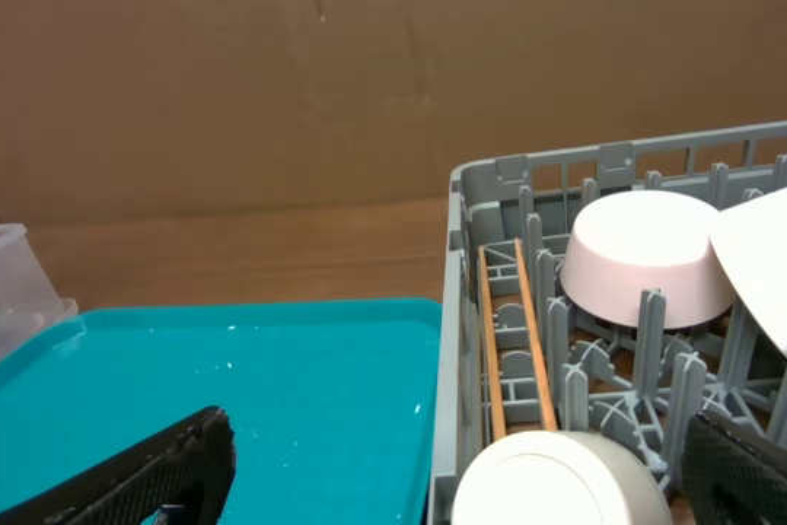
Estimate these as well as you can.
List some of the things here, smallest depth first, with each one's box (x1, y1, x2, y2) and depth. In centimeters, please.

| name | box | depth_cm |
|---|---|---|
| white bowl | [452, 432, 672, 525] | 14.4 |
| wooden chopstick | [514, 239, 557, 430] | 26.4 |
| wooden chopstick | [479, 246, 507, 440] | 28.9 |
| white bowl | [561, 190, 735, 328] | 28.9 |

